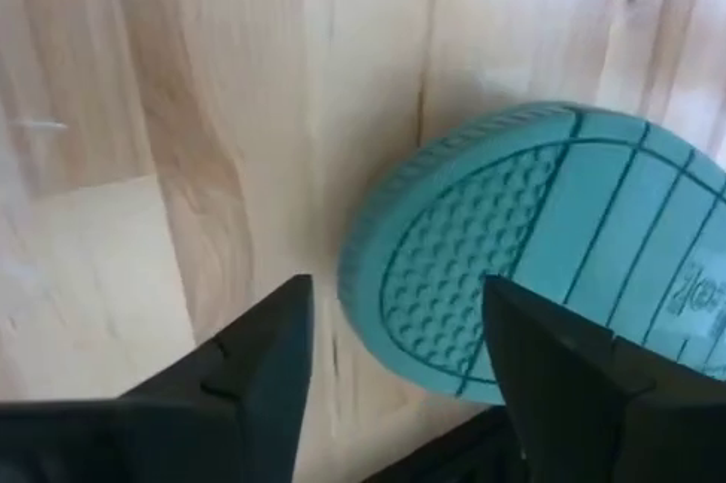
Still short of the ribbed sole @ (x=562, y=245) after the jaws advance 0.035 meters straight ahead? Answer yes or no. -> yes
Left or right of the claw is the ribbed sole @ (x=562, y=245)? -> right
